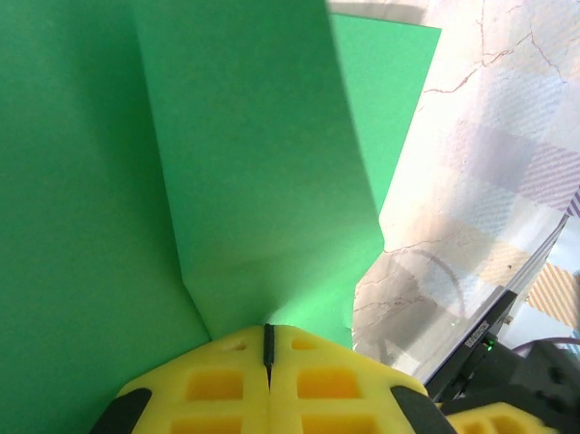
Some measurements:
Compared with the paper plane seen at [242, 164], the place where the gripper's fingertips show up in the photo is lower.
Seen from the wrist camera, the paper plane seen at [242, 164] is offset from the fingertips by 0.2 in to the left.
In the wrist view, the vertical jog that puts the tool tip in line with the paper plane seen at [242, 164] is 2.0 in up.
